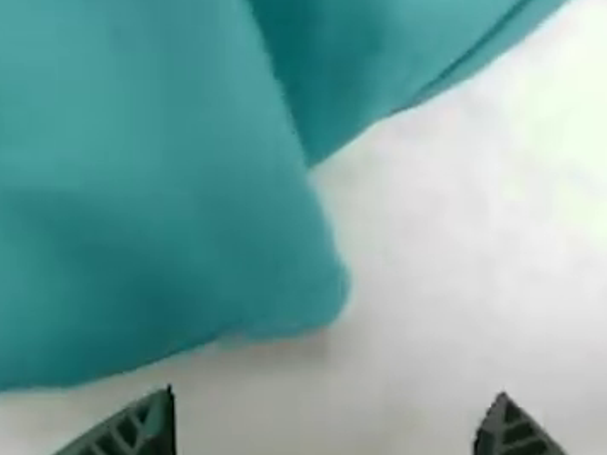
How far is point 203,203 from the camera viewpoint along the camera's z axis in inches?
5.16

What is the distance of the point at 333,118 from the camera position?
5.05 inches

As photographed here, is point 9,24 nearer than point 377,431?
Yes

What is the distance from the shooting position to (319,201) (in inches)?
5.32

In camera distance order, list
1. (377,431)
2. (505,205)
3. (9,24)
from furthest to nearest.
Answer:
(377,431)
(505,205)
(9,24)

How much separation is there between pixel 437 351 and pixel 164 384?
55 millimetres

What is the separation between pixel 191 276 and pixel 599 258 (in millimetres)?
73

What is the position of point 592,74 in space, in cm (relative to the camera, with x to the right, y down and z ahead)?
(4.5, -2.4, 13.0)

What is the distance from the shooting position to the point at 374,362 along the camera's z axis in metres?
0.15

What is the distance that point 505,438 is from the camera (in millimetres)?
114

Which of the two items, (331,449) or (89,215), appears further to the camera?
(331,449)

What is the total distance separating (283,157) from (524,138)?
0.04m

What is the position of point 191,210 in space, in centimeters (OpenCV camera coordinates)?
(-1.9, -0.3, 13.1)

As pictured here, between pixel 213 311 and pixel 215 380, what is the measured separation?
0.062 feet

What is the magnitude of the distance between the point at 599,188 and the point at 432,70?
3.8cm

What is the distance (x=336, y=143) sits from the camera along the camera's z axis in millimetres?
131

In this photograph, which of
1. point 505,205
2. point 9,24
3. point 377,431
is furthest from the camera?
point 377,431

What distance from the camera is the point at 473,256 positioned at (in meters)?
0.14

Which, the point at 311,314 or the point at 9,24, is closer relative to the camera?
the point at 9,24

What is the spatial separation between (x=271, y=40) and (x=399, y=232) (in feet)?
0.14

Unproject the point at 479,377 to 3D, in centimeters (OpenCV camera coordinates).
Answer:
(3.5, 3.0, 15.7)

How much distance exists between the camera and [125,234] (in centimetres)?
13.2

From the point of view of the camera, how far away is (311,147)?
0.428 feet
